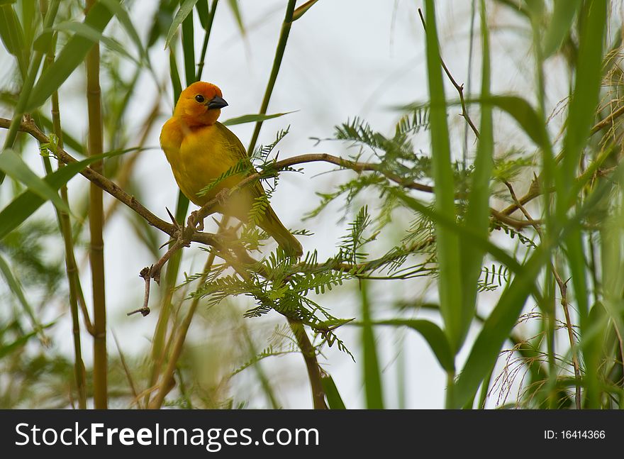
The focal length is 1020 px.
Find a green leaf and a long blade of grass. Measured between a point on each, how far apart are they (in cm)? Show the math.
Green leaf: at (497, 330), depth ≈ 68.7 cm
Long blade of grass: at (369, 355), depth ≈ 67.3 cm
Offset in the image plane ≈ 8.8 cm
Depth offset = 68.7 - 67.3 = 1.4 cm
Total distance = √(offset in the image plane² + depth offset²) = √(8.8² + 1.4²) = 8.9 cm
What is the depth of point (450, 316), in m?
0.642
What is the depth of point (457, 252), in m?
0.652
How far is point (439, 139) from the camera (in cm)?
65.6
